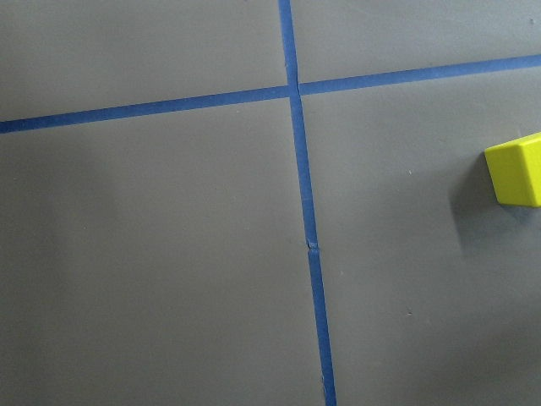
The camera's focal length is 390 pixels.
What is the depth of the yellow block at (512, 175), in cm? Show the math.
Real size ≈ 5.3 cm
Opposite edges: (512, 140), (512, 205)
Size in pixels = 205 − 140 = 65 px
Distance = focal length × real size ÷ size in pixels = 390 × 5.3 ÷ 65 = 31.8 cm
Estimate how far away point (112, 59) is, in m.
0.33
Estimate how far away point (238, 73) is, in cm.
32.9
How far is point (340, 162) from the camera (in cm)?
33.4
